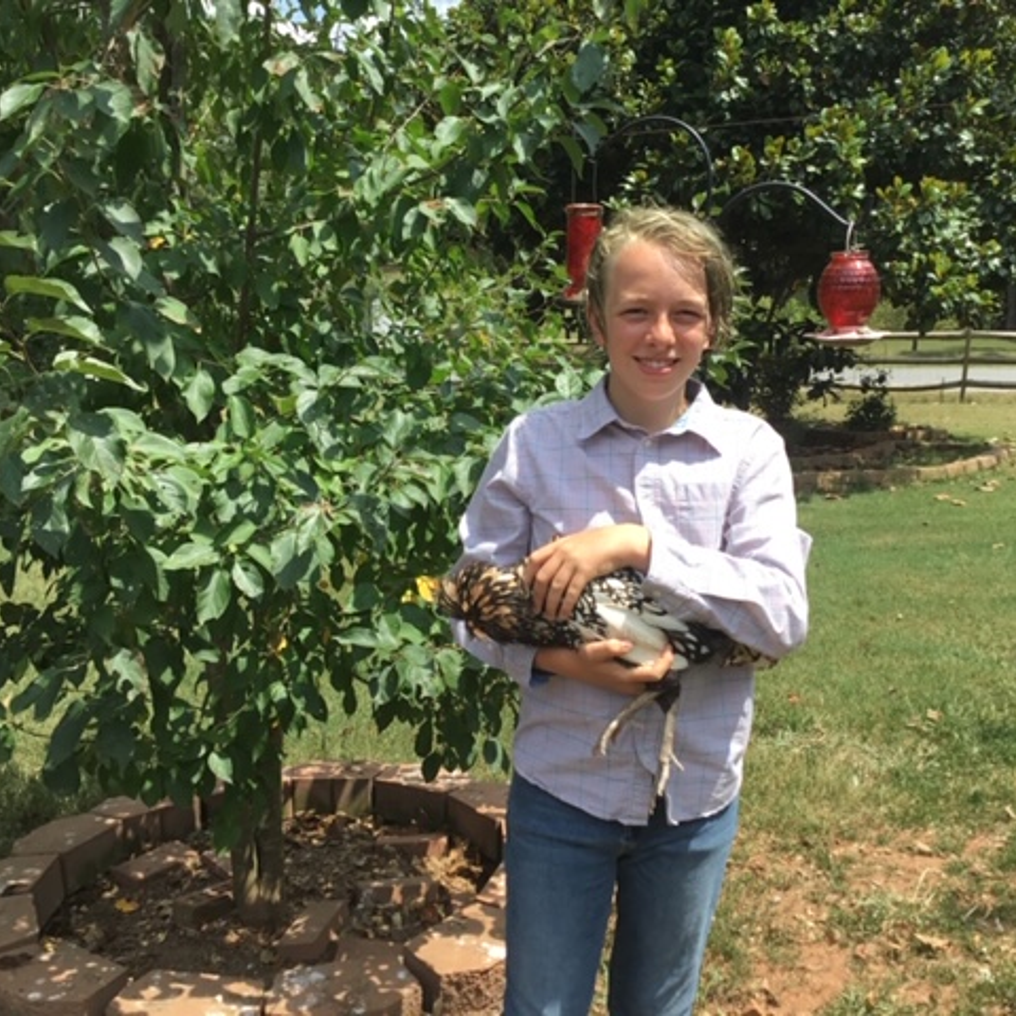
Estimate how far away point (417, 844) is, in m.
3.70
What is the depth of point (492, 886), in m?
3.22
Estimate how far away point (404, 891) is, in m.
3.35
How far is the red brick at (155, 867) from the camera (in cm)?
360.0
